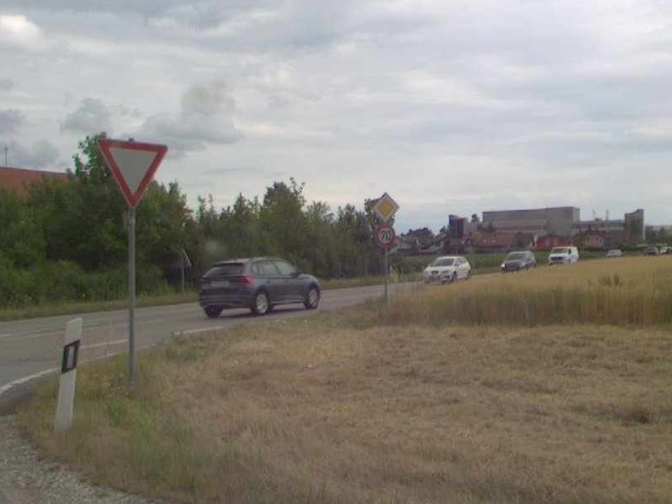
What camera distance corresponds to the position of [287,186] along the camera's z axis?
68.9m

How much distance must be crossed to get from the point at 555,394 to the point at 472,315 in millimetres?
8257

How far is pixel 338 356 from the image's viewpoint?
1197 centimetres

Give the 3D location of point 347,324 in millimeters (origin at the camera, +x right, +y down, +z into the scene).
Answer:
(294, 1580, 18650)

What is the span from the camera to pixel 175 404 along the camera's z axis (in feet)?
29.5

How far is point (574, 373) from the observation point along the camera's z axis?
10.3m

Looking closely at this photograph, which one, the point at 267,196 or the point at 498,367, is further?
the point at 267,196

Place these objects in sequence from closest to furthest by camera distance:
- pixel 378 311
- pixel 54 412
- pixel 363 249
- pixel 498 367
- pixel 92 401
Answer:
pixel 54 412 → pixel 92 401 → pixel 498 367 → pixel 378 311 → pixel 363 249

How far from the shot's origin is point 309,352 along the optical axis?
12.6 metres

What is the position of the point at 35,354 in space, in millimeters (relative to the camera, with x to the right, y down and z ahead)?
(-4850, 1610, 13813)

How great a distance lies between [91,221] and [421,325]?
3014 centimetres

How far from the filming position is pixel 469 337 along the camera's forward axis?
576 inches

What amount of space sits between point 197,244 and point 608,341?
36518 millimetres

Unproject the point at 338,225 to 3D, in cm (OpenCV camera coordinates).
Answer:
(33, -208, 6812)

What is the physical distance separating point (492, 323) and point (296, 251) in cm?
4163

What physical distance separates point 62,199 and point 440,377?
35844mm

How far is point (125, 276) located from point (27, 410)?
115 ft

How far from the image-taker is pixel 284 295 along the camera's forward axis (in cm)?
2298

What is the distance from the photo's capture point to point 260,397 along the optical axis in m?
9.34

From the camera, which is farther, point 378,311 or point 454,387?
point 378,311

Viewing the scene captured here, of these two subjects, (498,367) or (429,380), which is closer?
(429,380)

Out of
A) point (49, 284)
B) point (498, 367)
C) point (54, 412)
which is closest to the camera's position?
point (54, 412)

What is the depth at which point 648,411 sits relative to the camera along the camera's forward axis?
7602 mm
